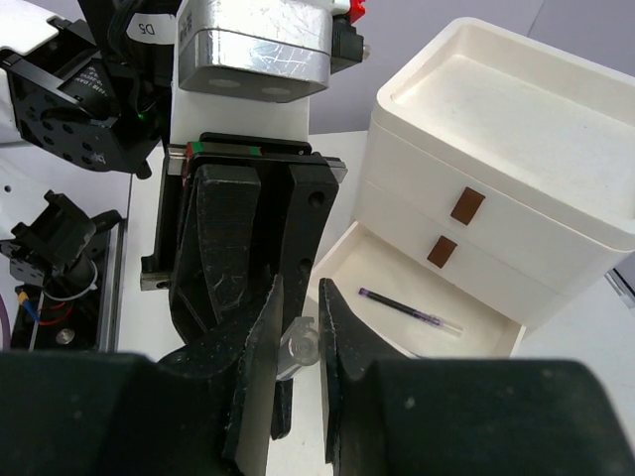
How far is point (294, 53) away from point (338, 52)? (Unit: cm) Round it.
Approximately 2 centimeters.
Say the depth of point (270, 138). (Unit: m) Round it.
Approximately 0.15 meters.
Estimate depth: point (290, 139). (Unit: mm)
Approximately 156 millimeters.
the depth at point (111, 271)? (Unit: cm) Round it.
Approximately 51 centimeters.
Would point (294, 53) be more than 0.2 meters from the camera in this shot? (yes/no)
No.
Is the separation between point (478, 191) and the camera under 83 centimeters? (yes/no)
Yes.
